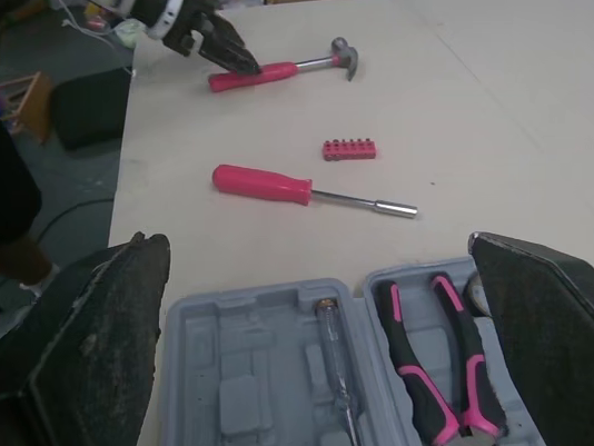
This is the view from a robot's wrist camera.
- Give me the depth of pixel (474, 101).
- Approx. 0.473 m
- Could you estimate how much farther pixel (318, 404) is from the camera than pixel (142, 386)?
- Approx. 0.176 m
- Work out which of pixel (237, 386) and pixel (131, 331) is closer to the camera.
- Pixel (131, 331)
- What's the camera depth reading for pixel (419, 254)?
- Approx. 0.335 m
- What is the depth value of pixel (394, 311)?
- Approx. 0.279 m
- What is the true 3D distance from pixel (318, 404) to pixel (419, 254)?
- Approx. 0.140 m
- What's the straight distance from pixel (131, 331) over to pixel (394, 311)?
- Approx. 0.226 m
